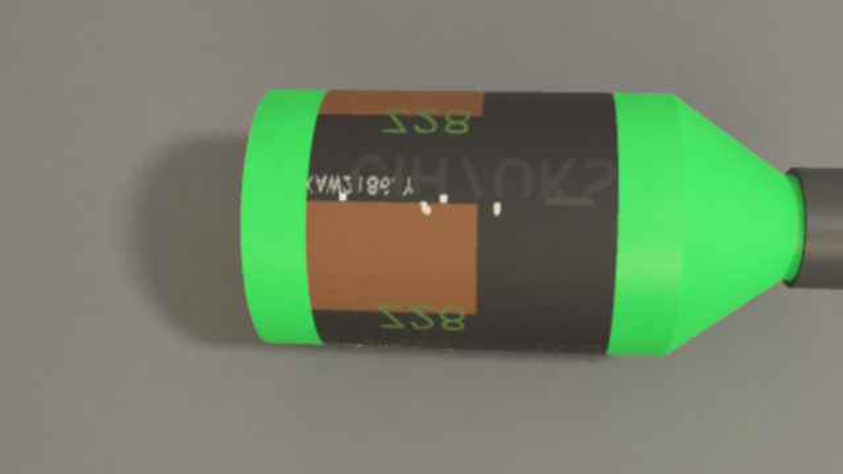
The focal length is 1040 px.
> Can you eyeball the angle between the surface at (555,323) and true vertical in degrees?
15°.
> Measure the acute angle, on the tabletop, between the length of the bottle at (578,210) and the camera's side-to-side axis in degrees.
4°.
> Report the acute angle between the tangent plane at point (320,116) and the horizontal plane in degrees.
18°.
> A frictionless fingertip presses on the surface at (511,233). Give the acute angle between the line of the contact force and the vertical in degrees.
35°.
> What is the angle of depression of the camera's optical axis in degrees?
62°.
